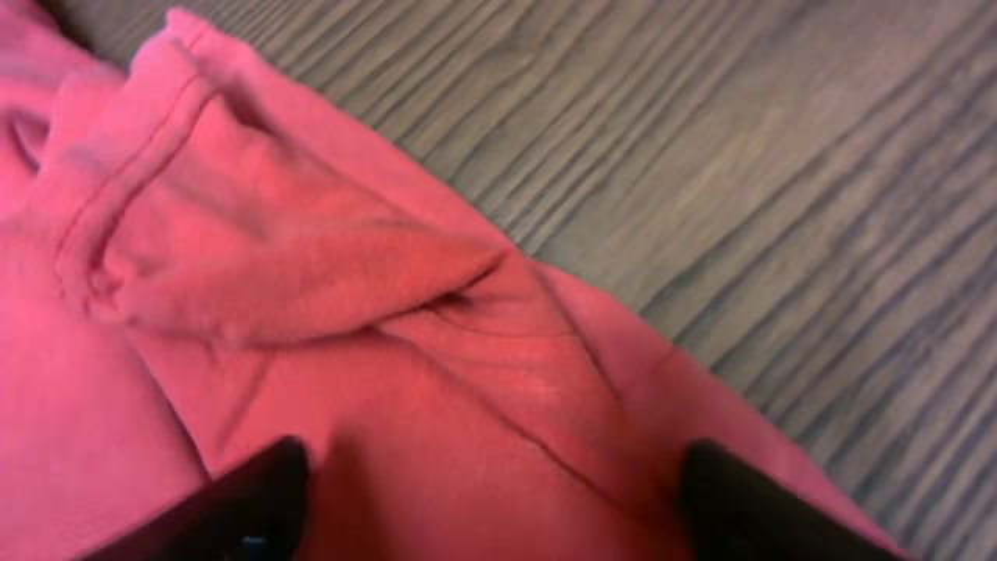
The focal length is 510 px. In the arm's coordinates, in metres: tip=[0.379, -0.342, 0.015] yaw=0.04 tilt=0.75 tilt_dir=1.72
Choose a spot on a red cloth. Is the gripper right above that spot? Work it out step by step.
Red cloth: pixel (265, 290)
Spot straight below the gripper: (497, 462)
Offset right in the picture ≈ -0.050 m
Offset up in the picture ≈ 0.035 m
Picture right, in the arm's axes = (cos(yaw), sin(yaw)) = (cos(0.04), sin(0.04)) = (0.999, 0.040)
Picture up, in the arm's axes = (-sin(yaw), cos(yaw)) = (-0.040, 0.999)
Move = offset right × picture right + offset up × picture up = -0.050 × (0.999, 0.040) + 0.035 × (-0.040, 0.999) = (-0.051, 0.033) m
Target = tip + move = (0.379, -0.342) + (-0.051, 0.033) = (0.328, -0.309) m
Length of the move = √((-0.051)² + 0.033²) = 0.061 m
Lined up (within 0.02 m)? 0.061 ≥ 0.02, so no
